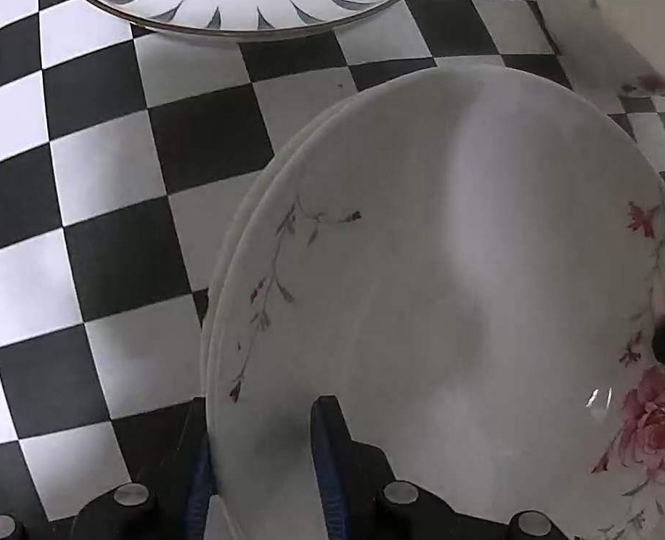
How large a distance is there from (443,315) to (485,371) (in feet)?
0.108

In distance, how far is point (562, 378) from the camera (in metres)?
0.182

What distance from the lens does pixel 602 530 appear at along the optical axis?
0.494 feet

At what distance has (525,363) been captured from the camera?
181 mm

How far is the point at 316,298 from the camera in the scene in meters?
0.138

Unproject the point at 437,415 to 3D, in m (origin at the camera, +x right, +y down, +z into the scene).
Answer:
(0.043, 0.056, 0.166)

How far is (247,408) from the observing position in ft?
0.384

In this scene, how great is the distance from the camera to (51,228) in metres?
0.150

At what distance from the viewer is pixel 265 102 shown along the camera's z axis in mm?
175

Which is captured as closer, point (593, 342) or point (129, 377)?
point (129, 377)

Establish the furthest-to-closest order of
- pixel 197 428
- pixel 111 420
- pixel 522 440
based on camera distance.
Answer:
pixel 522 440 > pixel 111 420 > pixel 197 428

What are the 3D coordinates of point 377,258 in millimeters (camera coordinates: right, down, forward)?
(16, -4, 154)

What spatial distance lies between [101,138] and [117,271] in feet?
0.186

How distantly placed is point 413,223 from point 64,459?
164mm

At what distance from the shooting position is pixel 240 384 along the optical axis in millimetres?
117

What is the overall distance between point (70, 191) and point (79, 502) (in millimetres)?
128

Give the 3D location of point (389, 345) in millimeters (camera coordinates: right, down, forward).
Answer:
(21, 27, 158)

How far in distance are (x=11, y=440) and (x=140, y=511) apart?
0.400 feet

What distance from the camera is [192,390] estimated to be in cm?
15.6

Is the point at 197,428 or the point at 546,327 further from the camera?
the point at 546,327

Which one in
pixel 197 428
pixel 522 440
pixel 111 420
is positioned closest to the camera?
pixel 197 428

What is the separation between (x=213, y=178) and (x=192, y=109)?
0.032 metres

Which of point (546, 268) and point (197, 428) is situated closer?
point (197, 428)
